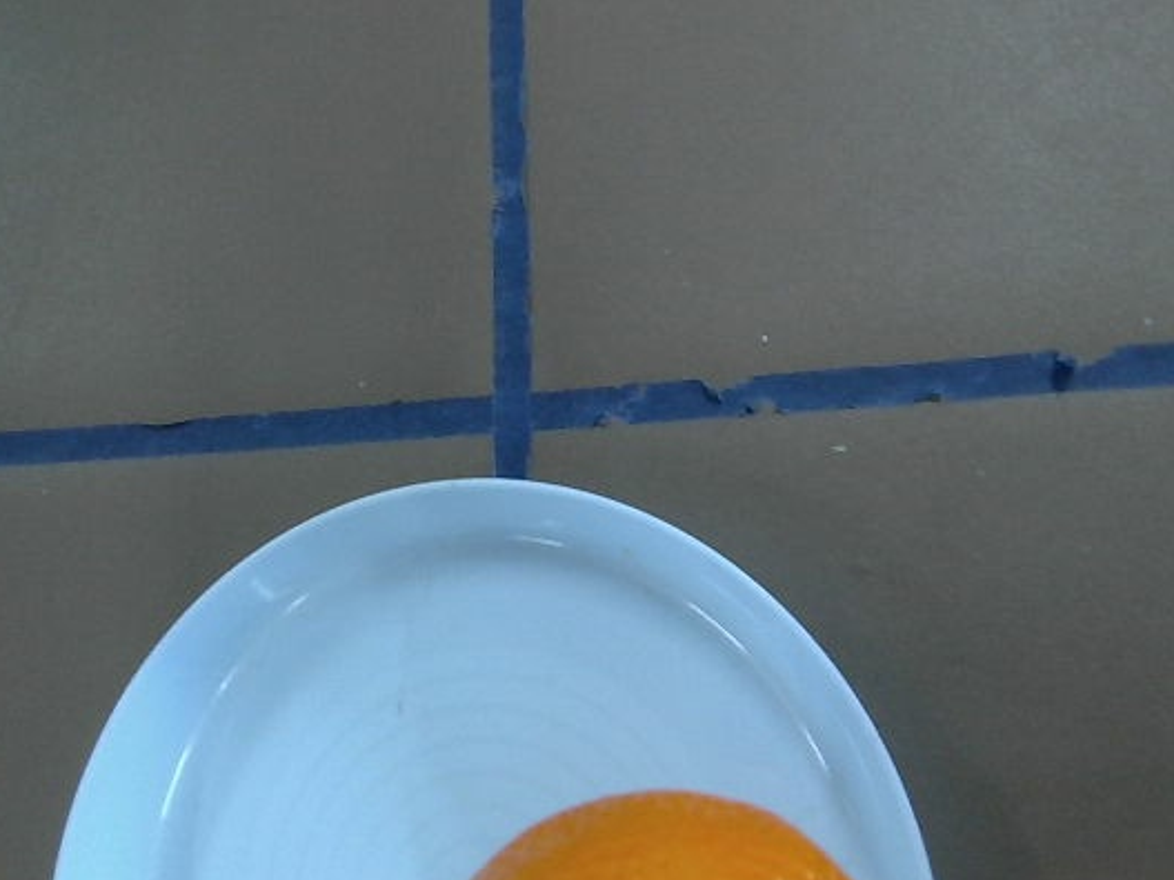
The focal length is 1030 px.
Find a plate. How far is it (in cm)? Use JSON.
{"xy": [423, 716], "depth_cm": 23.7}
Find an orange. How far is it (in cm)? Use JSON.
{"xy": [665, 878], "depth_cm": 16.8}
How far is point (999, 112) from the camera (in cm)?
24.9
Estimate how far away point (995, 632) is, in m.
0.219
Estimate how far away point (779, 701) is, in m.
0.217
